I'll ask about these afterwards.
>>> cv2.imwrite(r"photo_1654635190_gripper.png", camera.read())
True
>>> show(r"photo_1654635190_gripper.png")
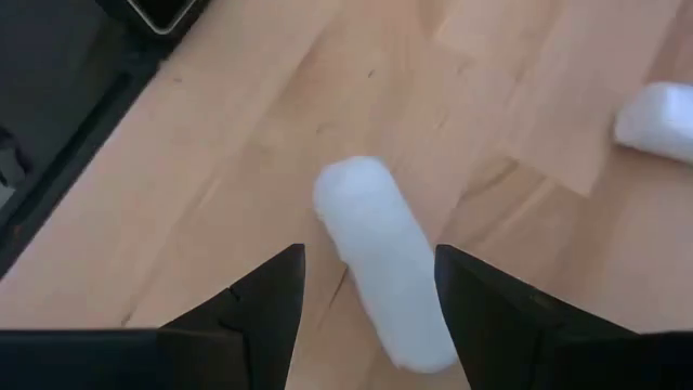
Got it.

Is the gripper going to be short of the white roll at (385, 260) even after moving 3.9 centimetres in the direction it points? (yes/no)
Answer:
No.
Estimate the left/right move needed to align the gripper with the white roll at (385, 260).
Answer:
Right: 0.6 centimetres.
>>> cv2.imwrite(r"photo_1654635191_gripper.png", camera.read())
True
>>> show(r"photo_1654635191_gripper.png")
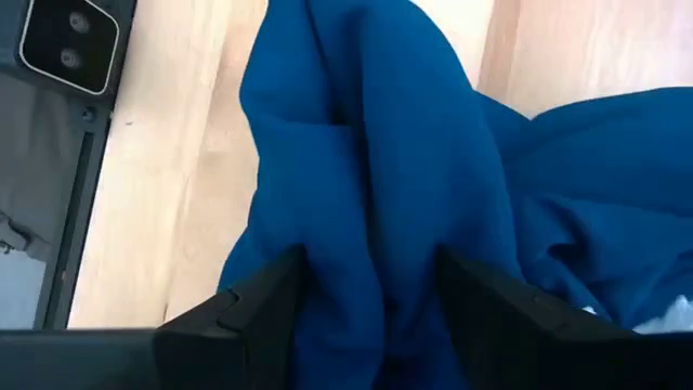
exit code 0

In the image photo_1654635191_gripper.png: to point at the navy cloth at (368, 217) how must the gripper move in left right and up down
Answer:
Left: 0.3 centimetres / up: 1.3 centimetres.
